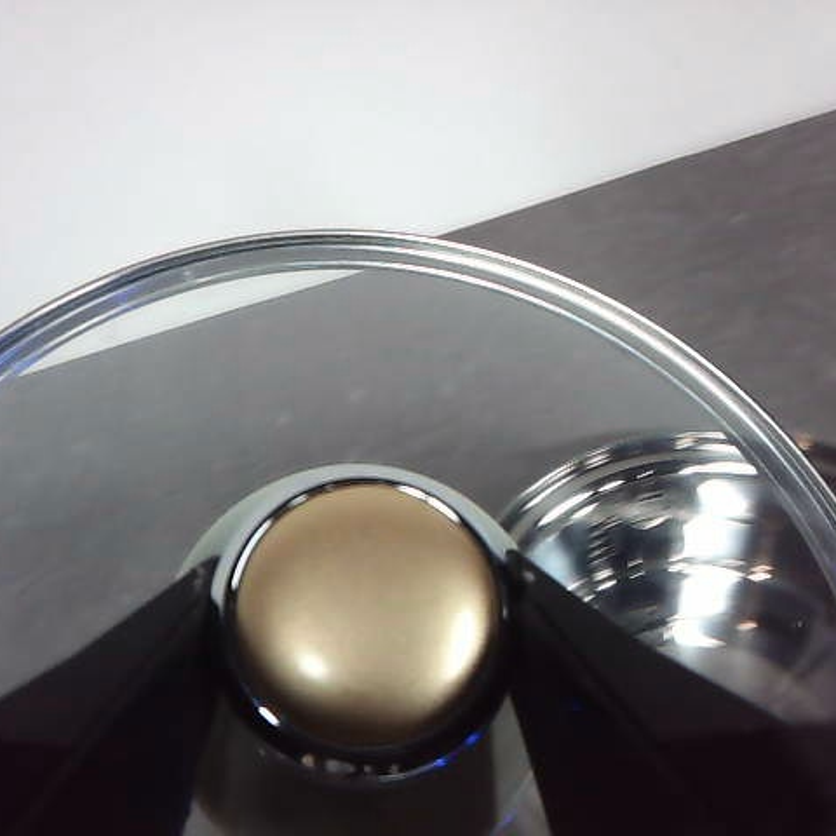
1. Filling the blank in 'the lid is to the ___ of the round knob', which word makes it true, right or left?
left
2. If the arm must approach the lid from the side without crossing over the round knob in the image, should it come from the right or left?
left
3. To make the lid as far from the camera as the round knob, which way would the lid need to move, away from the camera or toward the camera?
toward the camera
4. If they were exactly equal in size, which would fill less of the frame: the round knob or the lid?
the lid
